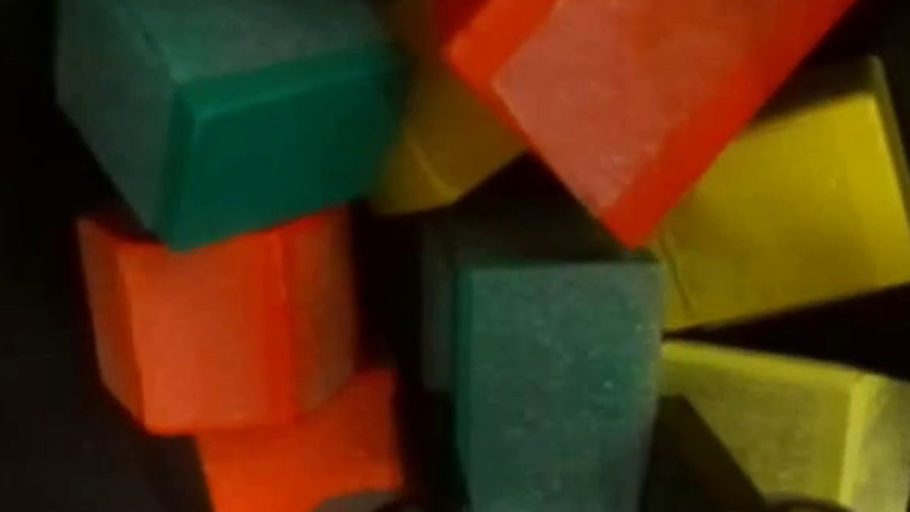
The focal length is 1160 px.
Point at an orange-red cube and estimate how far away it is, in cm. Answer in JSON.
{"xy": [225, 318], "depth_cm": 15.5}
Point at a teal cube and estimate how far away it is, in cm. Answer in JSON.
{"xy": [231, 65], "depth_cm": 13.2}
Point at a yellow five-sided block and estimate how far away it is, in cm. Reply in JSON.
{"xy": [793, 231], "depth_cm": 16.3}
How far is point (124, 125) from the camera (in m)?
0.139
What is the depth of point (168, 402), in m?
0.158
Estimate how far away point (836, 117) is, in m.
0.154
